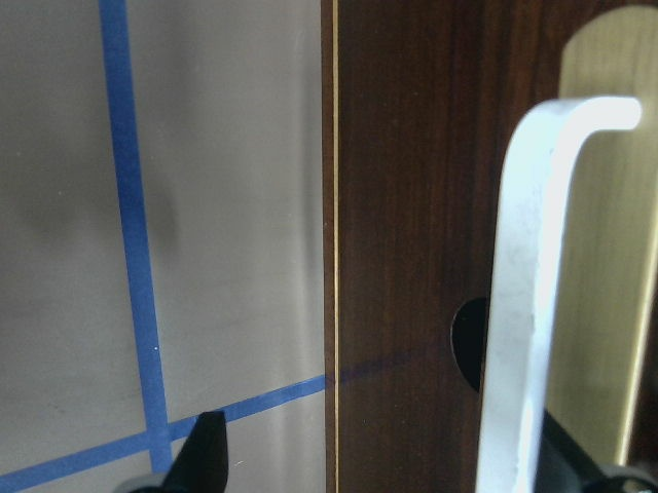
From the gripper's perspective, how far above or below its aim is the white handle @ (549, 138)? Answer in millimetres. Positive means up.
Answer:
87
Which way is the white handle from the fingertips, left or right, and how far? Answer in millimetres. Use signs: + is right.
Answer:
34
